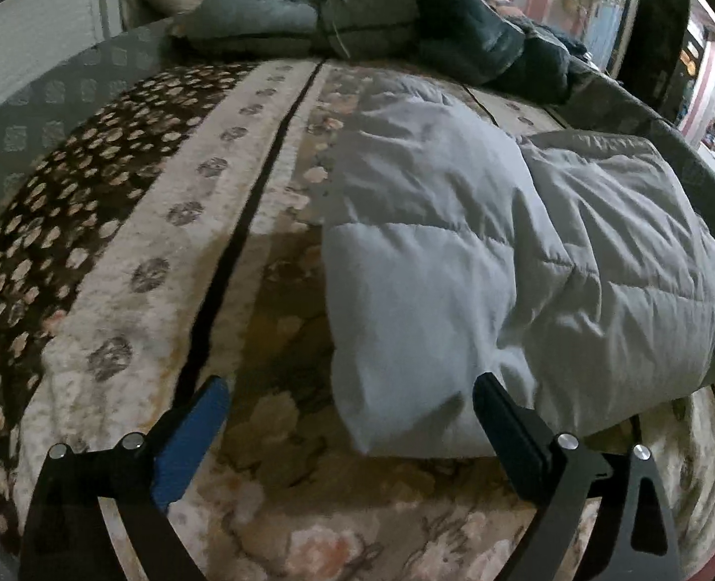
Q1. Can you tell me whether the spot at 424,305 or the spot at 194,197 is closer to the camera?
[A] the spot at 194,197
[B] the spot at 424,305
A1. B

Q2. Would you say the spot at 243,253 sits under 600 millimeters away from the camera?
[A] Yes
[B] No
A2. A

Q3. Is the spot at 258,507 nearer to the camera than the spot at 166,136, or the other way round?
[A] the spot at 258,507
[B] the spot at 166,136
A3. A

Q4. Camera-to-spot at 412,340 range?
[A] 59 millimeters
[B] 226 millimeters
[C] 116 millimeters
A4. C

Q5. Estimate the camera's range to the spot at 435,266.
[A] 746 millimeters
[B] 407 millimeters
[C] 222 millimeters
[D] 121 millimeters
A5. D

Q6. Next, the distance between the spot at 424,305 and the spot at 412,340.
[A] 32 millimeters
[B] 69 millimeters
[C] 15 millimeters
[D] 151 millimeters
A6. C

